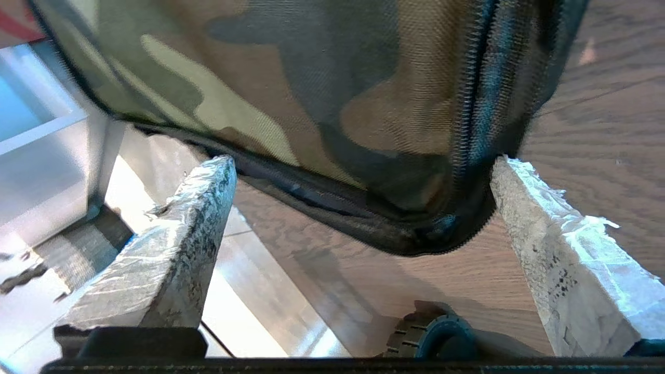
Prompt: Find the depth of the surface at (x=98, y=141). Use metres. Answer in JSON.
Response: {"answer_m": 0.892}

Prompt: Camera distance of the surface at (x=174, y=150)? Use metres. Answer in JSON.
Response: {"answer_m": 0.734}

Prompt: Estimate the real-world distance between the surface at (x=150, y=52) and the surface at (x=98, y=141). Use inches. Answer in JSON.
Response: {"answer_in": 34.2}

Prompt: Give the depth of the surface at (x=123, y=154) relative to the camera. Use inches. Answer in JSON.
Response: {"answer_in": 39.9}

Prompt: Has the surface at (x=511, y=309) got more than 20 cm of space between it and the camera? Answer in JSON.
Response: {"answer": true}

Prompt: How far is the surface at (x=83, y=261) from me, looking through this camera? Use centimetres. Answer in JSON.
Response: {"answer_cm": 151.2}

